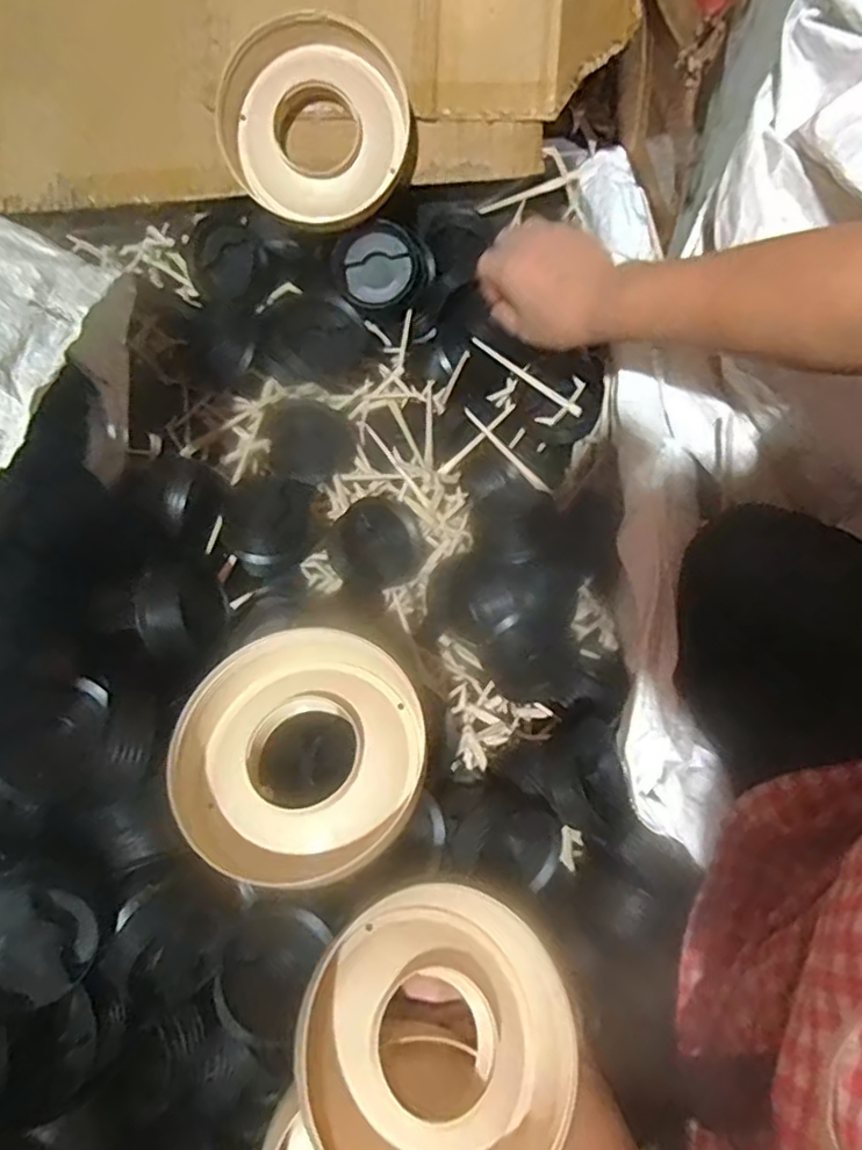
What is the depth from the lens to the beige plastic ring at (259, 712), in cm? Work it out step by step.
Edges: (294, 627), (294, 892)
Real span parallel to the image plane ≈ 17.7 cm
Apparent span = 892 − 627 = 265 px
Focal length ≈ 700 px
Distance from the camera = focal length × real span / apparent span = 700 × 17.7 / 265 = 46.8 cm
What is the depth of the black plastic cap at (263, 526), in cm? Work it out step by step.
Edges: (265, 474), (265, 578)
Real span parallel to the image plane ≈ 8.4 cm
Apparent span = 578 − 474 = 104 px
Distance from the camera = focal length × real span / apparent span = 700 × 8.4 / 104 = 56.5 cm
